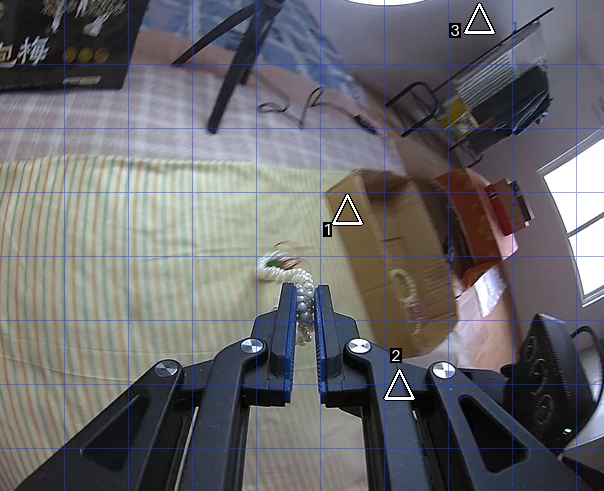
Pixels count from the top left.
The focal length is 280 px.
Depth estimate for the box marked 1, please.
351 mm
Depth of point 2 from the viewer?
63 mm
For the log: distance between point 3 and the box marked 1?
2250 mm
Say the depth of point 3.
1192 mm
